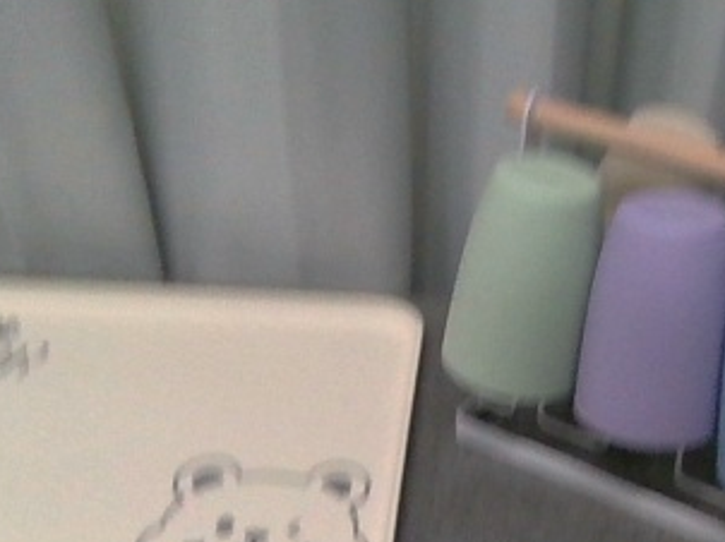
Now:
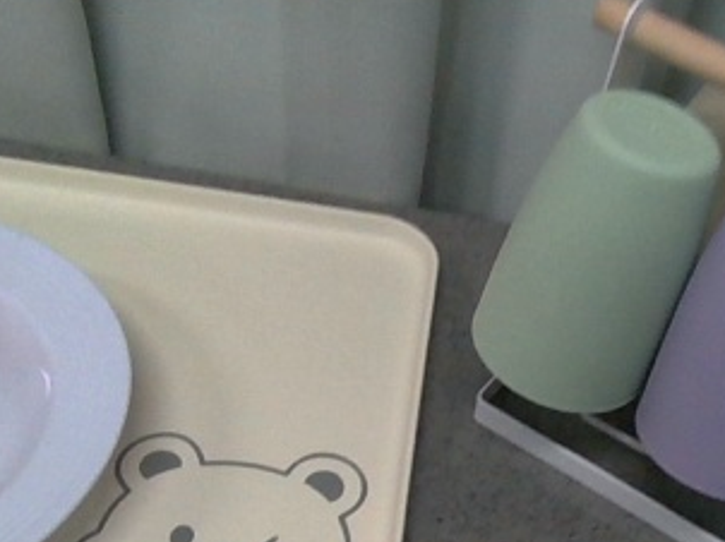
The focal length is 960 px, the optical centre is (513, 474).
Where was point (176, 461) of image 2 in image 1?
[220, 473]
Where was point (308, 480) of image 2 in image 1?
[324, 479]
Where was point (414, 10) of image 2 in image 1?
[389, 138]
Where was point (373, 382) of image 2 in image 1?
[374, 415]
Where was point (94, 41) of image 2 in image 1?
[150, 191]
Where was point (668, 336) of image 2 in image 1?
[586, 328]
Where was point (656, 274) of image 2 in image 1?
[566, 277]
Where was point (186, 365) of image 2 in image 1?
[226, 413]
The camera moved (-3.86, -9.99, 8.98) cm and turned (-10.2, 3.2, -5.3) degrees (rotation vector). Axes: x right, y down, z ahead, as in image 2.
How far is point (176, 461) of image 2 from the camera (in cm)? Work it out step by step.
In image 1: (220, 473)
Lens distortion: small
Without the rotation = (220, 473) rotated by (10.2, -3.2, 5.3) degrees = (164, 268)
Shift in y = 268 - 461 = -193 px
Pixels from centre = 268 - 474 = -206 px
Depth = (focal length * move down - pixels from centre * move ahead) / shift = (960 * (-9.99) - (-206) * 8.98) / (-193) = (-9590.4 - (-1849.88)) / (-193) = -7740.52 / (-193) = 40.1 cm
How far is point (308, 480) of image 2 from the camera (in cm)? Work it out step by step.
In image 1: (324, 479)
Lens distortion: small
Without the rotation = (324, 479) rotated by (10.2, -3.2, 5.3) degrees = (272, 285)
Shift in y = 285 - 480 = -195 px
Pixels from centre = 285 - 474 = -189 px
Depth = (focal length * move down - pixels from centre * move ahead) / shift = (960 * (-9.99) - (-189) * 8.98) / (-195) = (-9590.4 - (-1697.22)) / (-195) = -7893.18 / (-195) = 40.5 cm
